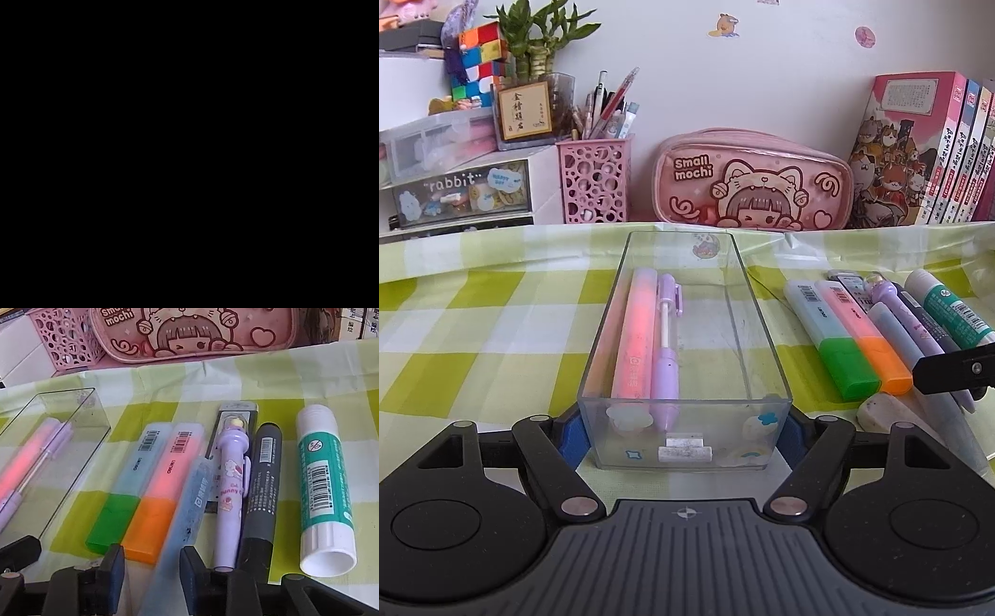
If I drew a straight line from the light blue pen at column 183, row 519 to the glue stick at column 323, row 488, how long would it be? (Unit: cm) 7.9
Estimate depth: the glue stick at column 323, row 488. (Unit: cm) 16.7
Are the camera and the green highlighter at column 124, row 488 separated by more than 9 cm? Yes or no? Yes.
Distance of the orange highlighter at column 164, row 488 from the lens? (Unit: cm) 20.9
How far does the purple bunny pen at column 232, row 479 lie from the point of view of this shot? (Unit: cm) 19.8
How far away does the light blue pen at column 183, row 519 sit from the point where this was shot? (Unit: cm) 18.2
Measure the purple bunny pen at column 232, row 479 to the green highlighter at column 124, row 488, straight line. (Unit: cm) 7.3
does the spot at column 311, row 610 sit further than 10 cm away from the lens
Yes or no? No.
